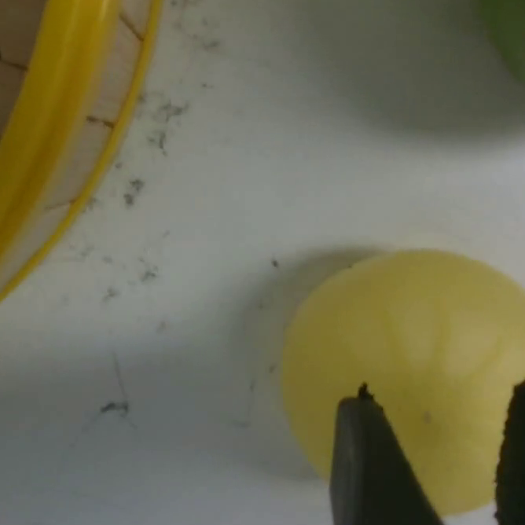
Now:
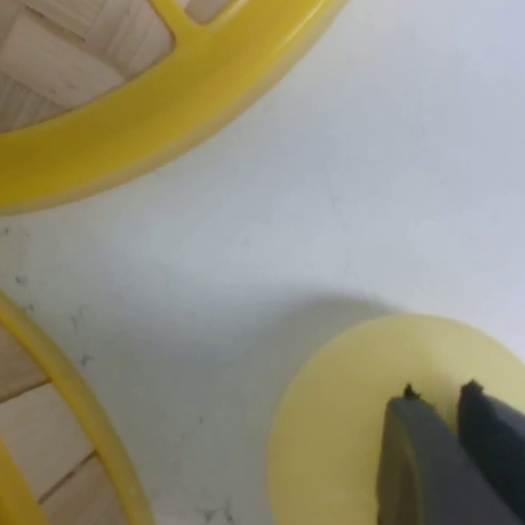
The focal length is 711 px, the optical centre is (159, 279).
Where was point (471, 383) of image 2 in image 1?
on the gripper
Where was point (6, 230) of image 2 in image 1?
out of view
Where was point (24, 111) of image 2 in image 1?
out of view
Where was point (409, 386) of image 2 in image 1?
moved
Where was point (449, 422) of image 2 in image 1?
on the gripper
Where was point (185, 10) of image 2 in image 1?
out of view
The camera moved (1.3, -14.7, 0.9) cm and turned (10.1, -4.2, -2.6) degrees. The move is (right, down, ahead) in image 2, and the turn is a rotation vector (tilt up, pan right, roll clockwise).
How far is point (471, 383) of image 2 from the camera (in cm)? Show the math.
Same point in image 1: it moves with the camera, so can't triangulate
Estimated depth ≈ 11.8 cm
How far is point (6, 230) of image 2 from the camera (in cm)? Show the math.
Same point in image 1: out of view, so can't triangulate
Estimated depth ≈ 16.3 cm
